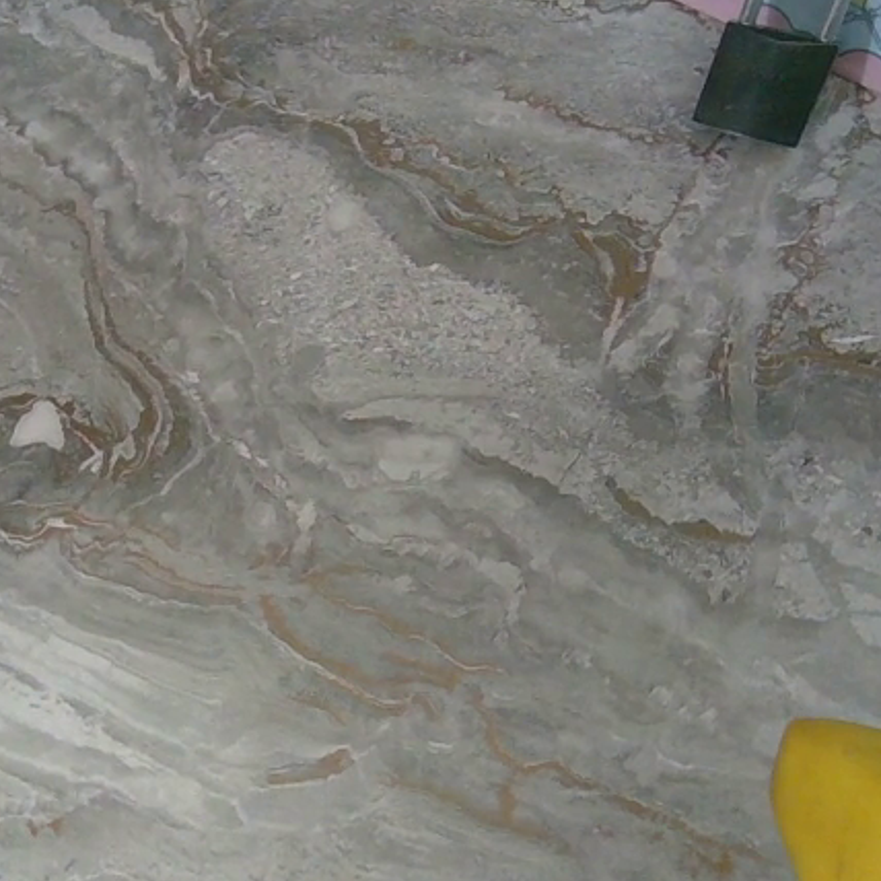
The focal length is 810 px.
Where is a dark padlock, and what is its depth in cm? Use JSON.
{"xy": [766, 79], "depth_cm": 22.9}
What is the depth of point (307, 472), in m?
0.246
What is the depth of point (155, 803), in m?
0.224
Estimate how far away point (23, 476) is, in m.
0.271
